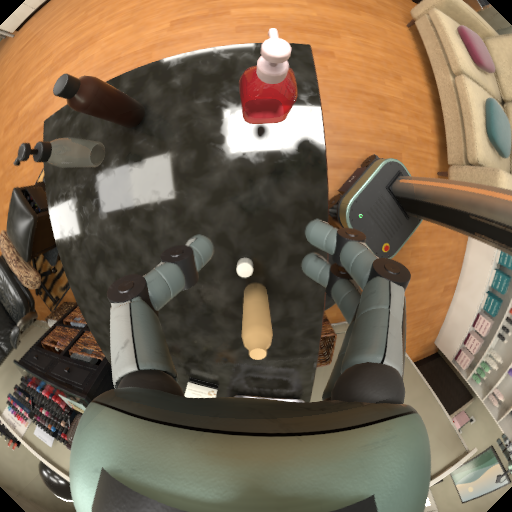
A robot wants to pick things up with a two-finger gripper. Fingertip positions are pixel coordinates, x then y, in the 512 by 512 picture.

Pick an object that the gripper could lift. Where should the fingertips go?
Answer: [[69, 111], [90, 71]]

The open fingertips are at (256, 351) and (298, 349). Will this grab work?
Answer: No

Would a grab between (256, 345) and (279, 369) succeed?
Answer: No

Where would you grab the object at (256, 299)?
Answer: [[234, 335], [279, 334]]

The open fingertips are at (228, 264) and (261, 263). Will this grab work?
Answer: Yes

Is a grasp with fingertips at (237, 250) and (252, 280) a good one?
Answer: No

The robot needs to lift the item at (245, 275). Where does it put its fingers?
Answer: [[228, 267], [262, 263]]

